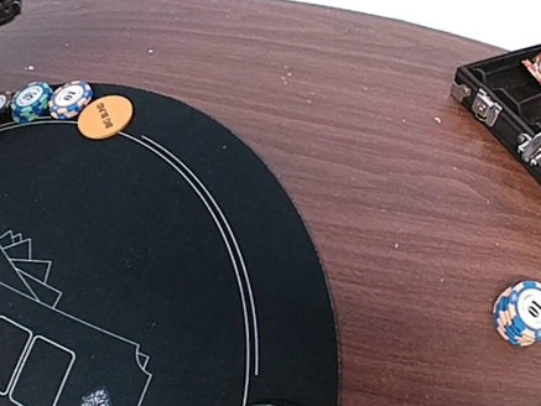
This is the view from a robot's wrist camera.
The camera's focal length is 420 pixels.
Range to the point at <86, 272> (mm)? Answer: 253 mm
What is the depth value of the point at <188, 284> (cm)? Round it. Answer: 25 cm
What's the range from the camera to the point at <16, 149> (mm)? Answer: 318 mm
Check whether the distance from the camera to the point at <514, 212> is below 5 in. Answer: No
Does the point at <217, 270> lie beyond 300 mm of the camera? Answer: No
